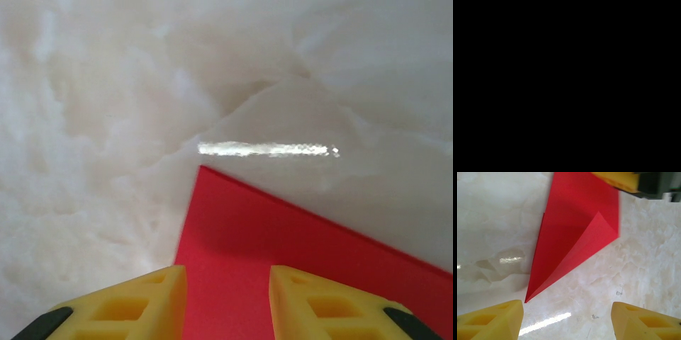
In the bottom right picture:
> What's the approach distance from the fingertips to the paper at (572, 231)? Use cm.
8.5 cm.
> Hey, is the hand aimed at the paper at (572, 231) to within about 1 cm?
no
